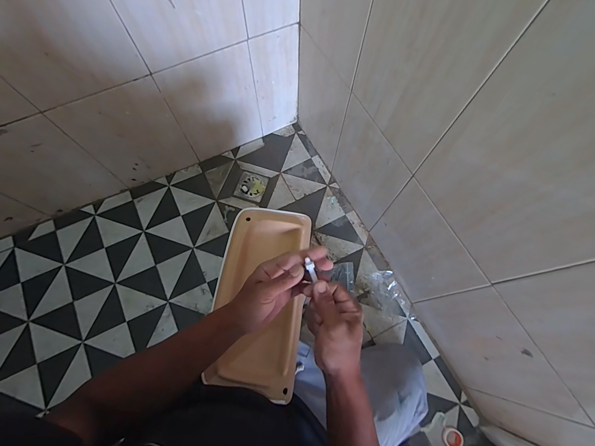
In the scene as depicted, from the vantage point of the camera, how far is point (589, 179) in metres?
0.312

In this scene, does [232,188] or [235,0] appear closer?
[235,0]

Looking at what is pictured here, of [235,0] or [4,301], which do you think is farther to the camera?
[4,301]

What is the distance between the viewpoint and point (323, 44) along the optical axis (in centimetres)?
70.9

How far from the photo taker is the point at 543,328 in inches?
18.53

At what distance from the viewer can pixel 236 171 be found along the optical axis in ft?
3.490

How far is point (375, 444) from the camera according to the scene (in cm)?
37.9

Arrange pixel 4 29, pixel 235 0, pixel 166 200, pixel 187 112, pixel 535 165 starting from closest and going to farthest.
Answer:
pixel 535 165 < pixel 4 29 < pixel 235 0 < pixel 187 112 < pixel 166 200

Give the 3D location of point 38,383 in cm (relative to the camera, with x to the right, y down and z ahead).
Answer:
(-74.1, 45.8, 83.1)

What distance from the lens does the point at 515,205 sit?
416mm

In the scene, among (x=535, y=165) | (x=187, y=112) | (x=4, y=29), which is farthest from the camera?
(x=187, y=112)

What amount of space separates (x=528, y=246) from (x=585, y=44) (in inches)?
10.24

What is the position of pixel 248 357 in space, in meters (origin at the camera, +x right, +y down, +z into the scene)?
(-0.094, 0.257, 0.554)

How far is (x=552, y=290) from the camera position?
42.2cm

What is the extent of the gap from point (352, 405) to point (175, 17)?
0.789 m

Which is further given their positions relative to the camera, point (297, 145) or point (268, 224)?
point (297, 145)

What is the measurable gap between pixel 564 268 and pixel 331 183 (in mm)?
721

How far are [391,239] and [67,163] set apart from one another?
3.148 ft

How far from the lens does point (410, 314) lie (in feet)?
2.918

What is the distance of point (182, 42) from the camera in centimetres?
67.1

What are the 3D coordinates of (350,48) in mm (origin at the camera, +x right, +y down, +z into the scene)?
(111, -369, 613)

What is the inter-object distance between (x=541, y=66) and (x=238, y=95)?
2.476ft

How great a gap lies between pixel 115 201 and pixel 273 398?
85.5 cm
